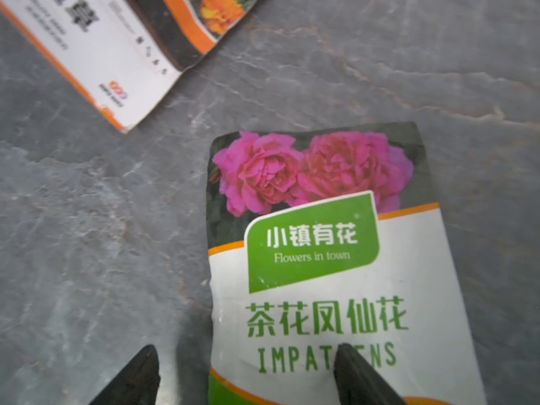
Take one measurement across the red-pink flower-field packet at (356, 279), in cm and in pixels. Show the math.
Real size: about 10.3 cm
Endpoints: (210, 281), (456, 278)
Apparent size = sqrt((456 - 210)^2 + (281 - 278)^2) = 246 px
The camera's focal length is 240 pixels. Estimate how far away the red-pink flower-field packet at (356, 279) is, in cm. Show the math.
Depth = focal length * real size / apparent size = 240 * 10.3 / 246 = 10.0 cm
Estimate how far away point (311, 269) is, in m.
0.10
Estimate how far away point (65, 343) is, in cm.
11.4
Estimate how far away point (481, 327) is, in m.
0.10
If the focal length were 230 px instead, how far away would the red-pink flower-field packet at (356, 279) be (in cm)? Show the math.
Depth = focal length * real size / apparent size = 230 * 10.3 / 246 = 9.6 cm
